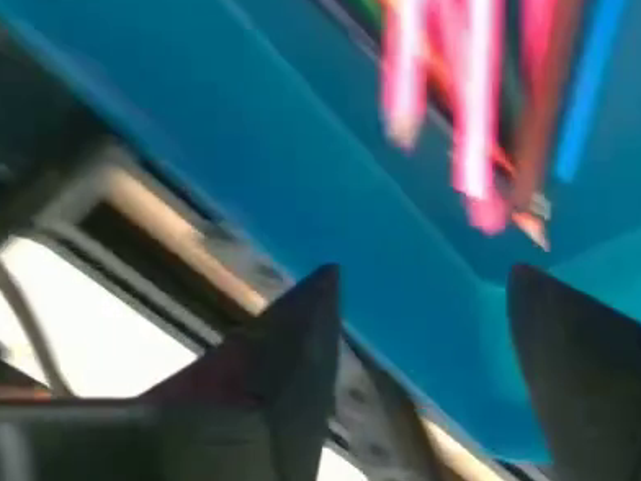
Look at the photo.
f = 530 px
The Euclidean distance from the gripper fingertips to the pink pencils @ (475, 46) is 2.8 inches.
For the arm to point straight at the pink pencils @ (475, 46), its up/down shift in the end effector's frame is 1.8 inches up.
